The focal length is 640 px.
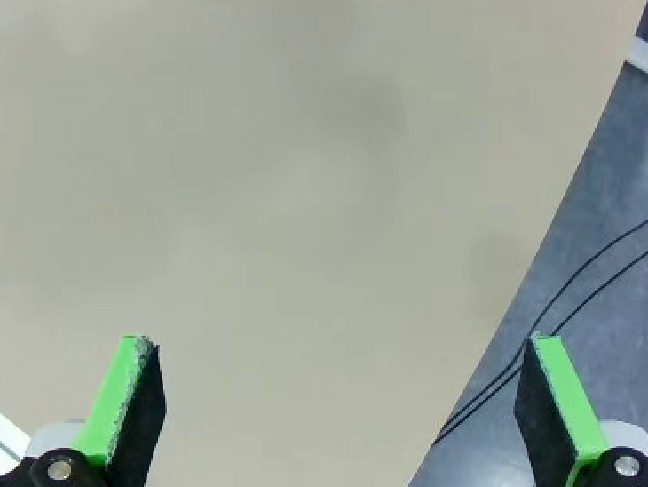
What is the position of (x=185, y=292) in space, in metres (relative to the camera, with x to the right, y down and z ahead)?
(-0.075, 0.027, 0.345)

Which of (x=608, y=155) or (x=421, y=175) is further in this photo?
(x=608, y=155)

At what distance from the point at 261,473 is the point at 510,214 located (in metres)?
0.192

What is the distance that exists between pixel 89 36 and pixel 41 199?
0.104 metres

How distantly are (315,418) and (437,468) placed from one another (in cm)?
97.6

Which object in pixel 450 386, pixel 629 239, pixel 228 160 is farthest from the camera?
pixel 629 239

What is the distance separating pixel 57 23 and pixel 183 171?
5.31 inches

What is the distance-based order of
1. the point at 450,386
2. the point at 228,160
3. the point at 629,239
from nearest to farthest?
the point at 450,386, the point at 228,160, the point at 629,239

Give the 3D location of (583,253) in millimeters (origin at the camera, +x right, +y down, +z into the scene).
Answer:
(502, 25, 1181)

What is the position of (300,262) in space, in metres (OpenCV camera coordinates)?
(-0.012, 0.010, 0.339)

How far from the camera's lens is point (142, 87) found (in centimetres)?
35.6

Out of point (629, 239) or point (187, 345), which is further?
point (629, 239)

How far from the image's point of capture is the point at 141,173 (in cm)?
35.3

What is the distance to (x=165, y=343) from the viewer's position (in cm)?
34.5

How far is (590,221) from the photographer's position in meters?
1.182

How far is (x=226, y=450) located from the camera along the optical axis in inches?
13.25

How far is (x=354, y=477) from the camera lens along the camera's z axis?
0.328 m

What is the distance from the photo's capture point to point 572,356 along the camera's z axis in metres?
1.172

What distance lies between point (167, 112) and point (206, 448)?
18.9 centimetres

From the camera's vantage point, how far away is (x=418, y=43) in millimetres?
340

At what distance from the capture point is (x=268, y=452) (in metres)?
0.334

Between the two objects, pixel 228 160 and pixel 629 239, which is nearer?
pixel 228 160

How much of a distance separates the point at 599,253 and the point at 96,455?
3.997 feet
